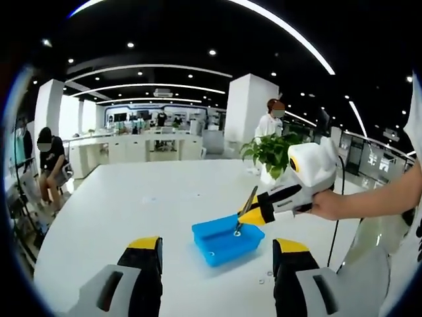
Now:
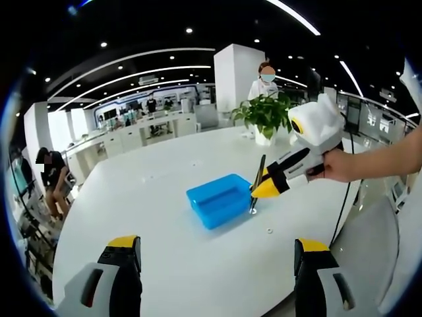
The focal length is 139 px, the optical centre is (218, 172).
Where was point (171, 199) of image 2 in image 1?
[173, 229]
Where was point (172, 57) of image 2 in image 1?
[190, 76]
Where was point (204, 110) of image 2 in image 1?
[212, 136]
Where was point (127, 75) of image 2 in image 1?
[144, 83]
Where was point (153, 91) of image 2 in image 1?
[165, 105]
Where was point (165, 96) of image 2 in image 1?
[175, 113]
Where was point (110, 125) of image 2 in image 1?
[118, 128]
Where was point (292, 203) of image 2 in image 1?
hidden
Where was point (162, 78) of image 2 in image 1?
[176, 94]
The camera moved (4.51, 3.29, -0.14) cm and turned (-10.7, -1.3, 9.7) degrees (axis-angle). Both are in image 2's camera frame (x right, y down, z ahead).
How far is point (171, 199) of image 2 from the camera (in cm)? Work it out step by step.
Same point in image 1: (173, 229)
Lens distortion: too large to triangulate
Depth ≈ 42.5 cm
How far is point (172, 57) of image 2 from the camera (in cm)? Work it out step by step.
Same point in image 1: (190, 76)
Lens distortion: too large to triangulate
Depth ≈ 265.2 cm
